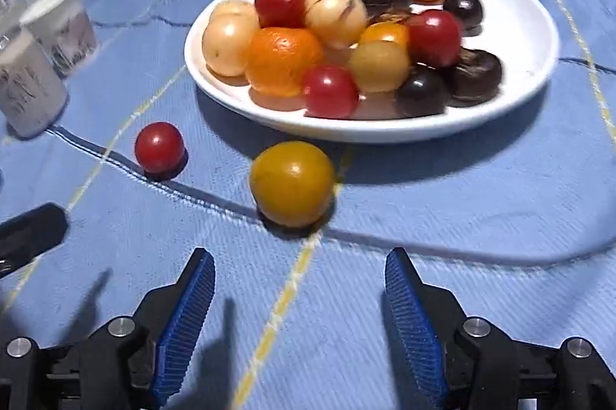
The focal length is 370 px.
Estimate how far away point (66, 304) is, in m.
0.16
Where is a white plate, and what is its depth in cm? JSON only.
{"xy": [528, 18], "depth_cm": 21.3}
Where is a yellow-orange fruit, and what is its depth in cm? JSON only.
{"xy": [292, 183], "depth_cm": 14.8}
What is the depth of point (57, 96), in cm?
27.6
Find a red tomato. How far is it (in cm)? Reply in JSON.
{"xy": [160, 147], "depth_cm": 19.1}
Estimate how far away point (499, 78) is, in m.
0.17
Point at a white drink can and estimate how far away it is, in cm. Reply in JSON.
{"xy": [23, 90], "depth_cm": 24.2}
